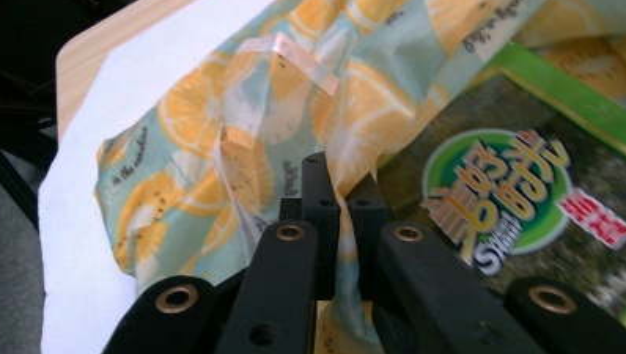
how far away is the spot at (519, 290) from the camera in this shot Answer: 2.4 in
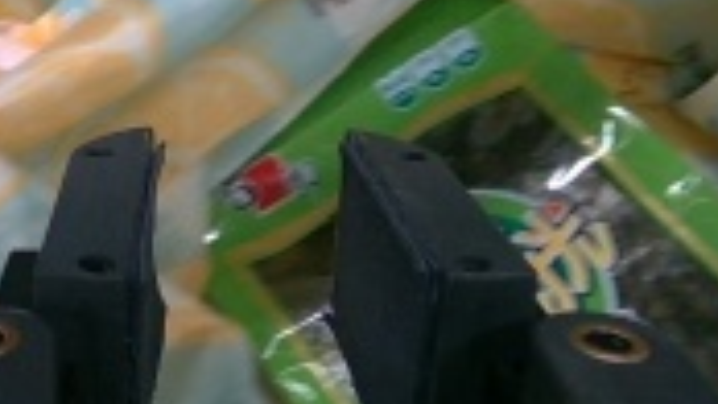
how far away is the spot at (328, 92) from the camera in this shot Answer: 8.6 in
